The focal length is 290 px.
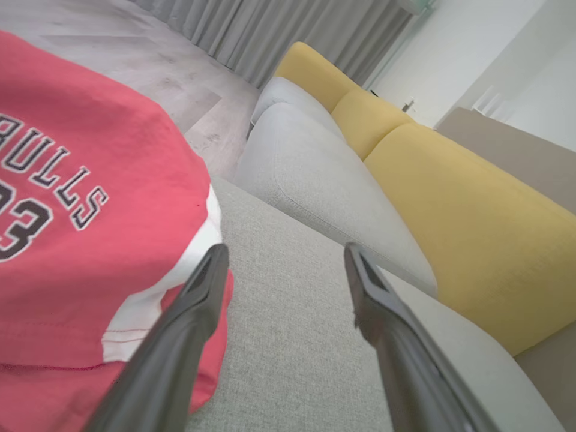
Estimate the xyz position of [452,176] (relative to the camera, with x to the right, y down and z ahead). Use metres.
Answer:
(0.576, -0.139, 1.031)

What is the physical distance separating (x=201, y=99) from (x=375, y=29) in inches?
92.75

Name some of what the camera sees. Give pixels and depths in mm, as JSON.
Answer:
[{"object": "garment", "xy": [33, 209], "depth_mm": 126}]

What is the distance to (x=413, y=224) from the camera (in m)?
1.054

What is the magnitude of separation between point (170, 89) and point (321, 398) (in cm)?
182.5

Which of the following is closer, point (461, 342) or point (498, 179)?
point (461, 342)

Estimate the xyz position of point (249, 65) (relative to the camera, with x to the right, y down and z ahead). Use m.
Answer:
(-0.420, -1.668, 3.303)

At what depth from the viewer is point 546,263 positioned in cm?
66.7

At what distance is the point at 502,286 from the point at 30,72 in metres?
0.901

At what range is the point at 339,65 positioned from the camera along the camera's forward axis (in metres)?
3.337

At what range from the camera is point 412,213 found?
3.574ft

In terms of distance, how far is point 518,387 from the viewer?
497mm

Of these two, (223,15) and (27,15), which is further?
(223,15)

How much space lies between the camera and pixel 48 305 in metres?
0.119

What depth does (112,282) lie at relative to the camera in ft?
0.432

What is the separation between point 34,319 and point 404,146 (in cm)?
150.6

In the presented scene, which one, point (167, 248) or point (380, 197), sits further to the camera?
point (380, 197)

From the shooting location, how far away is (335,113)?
2.539 metres
